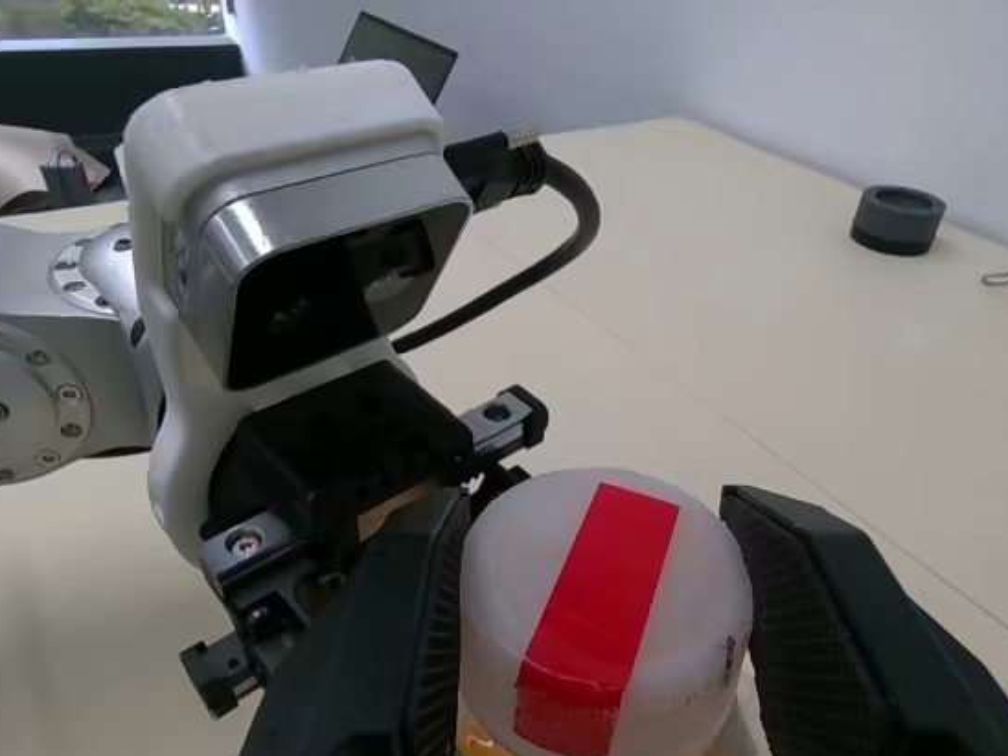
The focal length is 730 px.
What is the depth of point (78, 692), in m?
0.26
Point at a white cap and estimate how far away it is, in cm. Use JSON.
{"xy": [607, 593], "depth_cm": 8.7}
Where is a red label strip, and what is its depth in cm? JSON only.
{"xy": [582, 652], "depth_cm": 8.1}
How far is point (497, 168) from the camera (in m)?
0.14
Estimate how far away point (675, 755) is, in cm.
8.7
